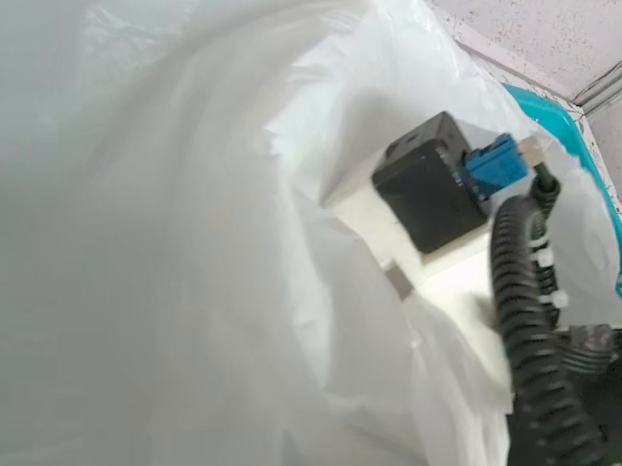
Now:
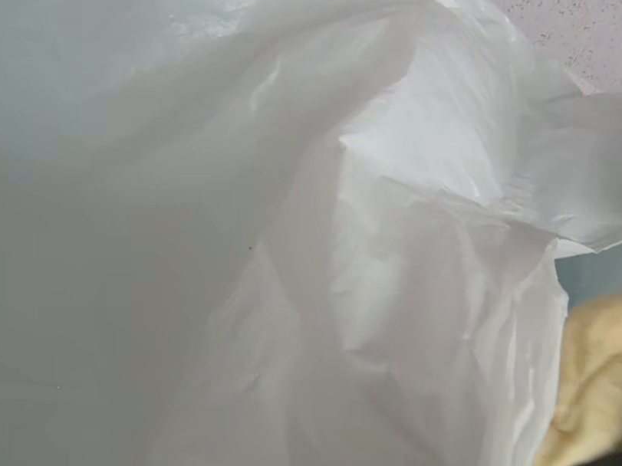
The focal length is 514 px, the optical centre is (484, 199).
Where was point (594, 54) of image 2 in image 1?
[522, 28]
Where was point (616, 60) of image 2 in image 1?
[544, 33]
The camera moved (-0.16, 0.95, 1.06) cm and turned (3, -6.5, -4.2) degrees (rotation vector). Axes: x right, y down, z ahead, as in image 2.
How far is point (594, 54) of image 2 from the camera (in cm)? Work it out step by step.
In image 1: (522, 28)
Lens distortion: small, but non-square pixels can throw off triangulation
Depth ≈ 75.3 cm
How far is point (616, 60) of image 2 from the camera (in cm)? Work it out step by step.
In image 1: (544, 33)
Lens distortion: small, but non-square pixels can throw off triangulation
Depth ≈ 77.2 cm
